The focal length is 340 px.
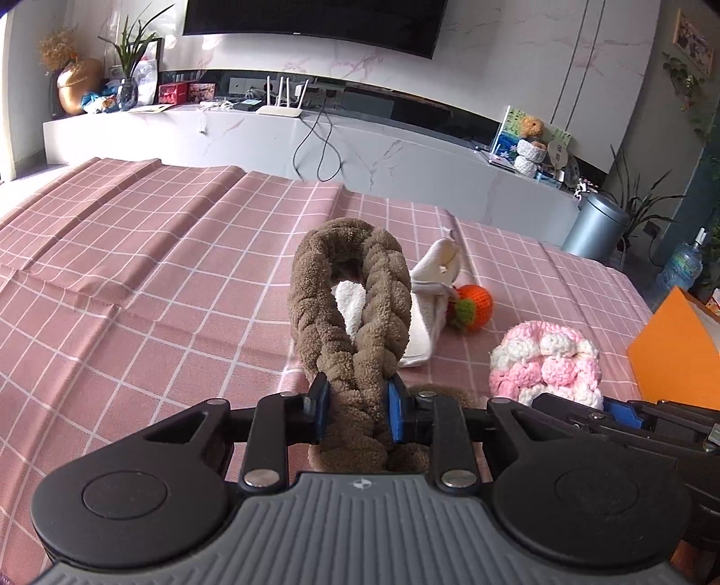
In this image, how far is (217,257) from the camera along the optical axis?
1.035ft

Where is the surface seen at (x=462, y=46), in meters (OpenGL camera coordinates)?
(0.462, 1.176, -1.164)

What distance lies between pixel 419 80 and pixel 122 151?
153.1 cm

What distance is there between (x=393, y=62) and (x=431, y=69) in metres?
0.178

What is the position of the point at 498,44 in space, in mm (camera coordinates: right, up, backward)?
(637, 1202, -1127)

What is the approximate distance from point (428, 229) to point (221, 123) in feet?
4.151

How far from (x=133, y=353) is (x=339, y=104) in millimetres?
1549

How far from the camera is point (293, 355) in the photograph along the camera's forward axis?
0.241m

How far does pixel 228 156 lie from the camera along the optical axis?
1343 mm

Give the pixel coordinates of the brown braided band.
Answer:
(356, 310)

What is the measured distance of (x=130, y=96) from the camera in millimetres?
1176

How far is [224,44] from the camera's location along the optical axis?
1191mm

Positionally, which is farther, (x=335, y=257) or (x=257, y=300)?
(x=257, y=300)

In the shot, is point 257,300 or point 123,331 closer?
point 123,331

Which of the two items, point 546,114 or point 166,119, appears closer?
point 166,119

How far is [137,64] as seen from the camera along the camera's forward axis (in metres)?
1.116

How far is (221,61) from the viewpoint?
1255 millimetres

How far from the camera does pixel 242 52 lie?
123.1cm
